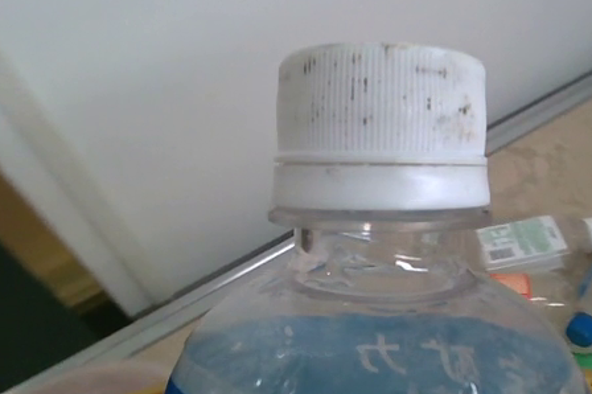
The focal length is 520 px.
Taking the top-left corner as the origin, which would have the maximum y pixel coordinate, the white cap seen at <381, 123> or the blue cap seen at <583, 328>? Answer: The blue cap.
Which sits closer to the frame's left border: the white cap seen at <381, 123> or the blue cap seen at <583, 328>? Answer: The white cap.
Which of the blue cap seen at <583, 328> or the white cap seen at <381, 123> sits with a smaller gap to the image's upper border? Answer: The white cap.
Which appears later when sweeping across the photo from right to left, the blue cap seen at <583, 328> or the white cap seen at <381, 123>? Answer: The white cap.
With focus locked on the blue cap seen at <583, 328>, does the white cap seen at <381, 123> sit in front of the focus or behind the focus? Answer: In front of the focus.
